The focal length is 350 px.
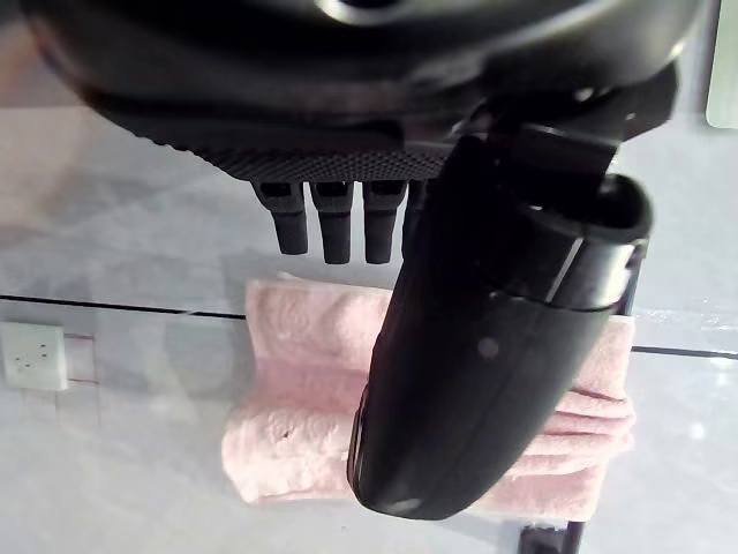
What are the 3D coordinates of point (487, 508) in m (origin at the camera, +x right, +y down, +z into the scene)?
(0.099, 0.214, 0.345)

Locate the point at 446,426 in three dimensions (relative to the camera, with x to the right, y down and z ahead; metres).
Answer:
(0.011, 0.024, 0.061)

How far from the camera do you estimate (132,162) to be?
0.39 metres

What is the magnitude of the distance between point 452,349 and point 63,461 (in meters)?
0.63

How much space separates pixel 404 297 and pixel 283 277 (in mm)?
354

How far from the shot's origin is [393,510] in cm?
7.8

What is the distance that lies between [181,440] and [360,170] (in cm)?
48.6

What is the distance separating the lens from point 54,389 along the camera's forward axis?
1.461 feet

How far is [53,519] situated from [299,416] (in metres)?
0.44

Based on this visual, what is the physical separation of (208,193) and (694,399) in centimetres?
58.5

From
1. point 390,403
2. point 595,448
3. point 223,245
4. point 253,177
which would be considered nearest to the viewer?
point 390,403

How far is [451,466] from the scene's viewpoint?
6.6 cm

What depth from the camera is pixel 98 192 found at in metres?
0.40

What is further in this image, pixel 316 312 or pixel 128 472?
pixel 128 472

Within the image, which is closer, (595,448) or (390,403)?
(390,403)

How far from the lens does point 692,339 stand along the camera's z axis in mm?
375

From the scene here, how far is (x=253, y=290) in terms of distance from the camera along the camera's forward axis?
351 millimetres

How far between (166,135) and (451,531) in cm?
49.9

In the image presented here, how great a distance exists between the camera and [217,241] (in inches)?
15.75

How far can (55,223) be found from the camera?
414 millimetres

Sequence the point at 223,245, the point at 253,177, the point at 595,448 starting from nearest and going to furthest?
1. the point at 253,177
2. the point at 595,448
3. the point at 223,245

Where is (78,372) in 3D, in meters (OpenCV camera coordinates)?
(-0.387, 0.103, 0.439)

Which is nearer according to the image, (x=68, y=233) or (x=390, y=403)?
(x=390, y=403)
